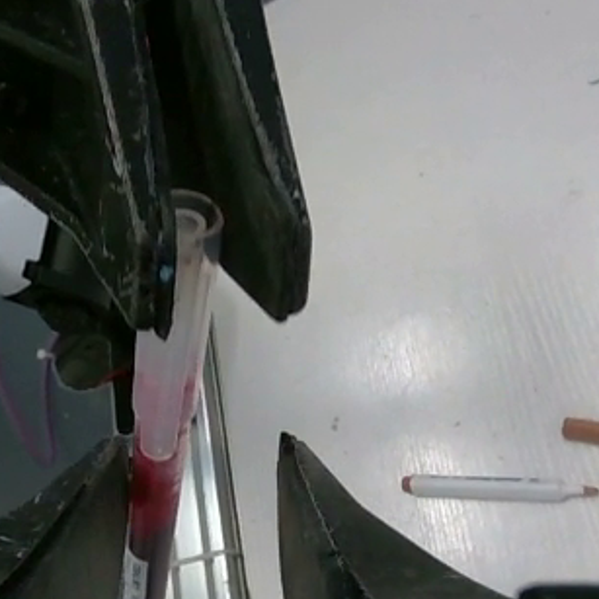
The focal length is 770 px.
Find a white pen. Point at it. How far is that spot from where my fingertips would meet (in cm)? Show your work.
Where the fingertips would meet: pixel (200, 454), depth ≈ 14.9 cm
White pen: pixel (422, 484), depth ≈ 47.9 cm
Ahead = object depth − fingertip depth = 47.9 − 14.9 = 33.0 cm
Right of the fingertips ≈ 12.7 cm
Down from the fingertips ≈ 6.0 cm
Straight-line distance = √(ahead² + right² + down²) = √(33.0² + 12.7² + 6.0²) = 35.9 cm
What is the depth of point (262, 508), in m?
0.542
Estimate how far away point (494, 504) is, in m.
0.458
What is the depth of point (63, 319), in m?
0.553
